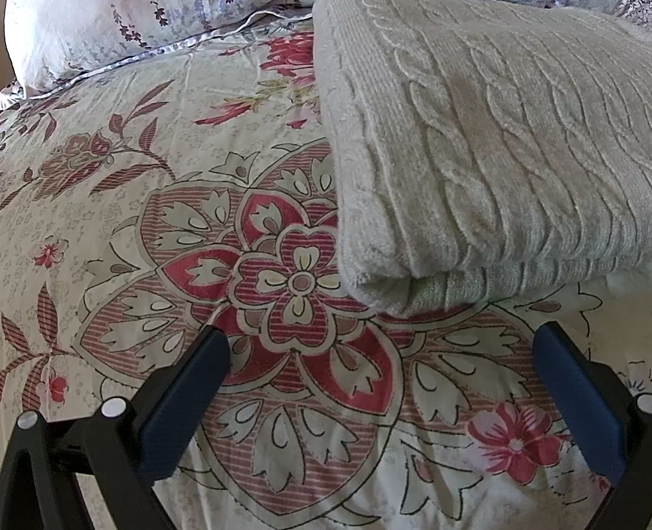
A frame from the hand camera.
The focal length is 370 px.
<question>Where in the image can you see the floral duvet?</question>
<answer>(160, 222)</answer>
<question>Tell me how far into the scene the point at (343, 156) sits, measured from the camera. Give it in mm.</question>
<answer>roughly 96 millimetres</answer>
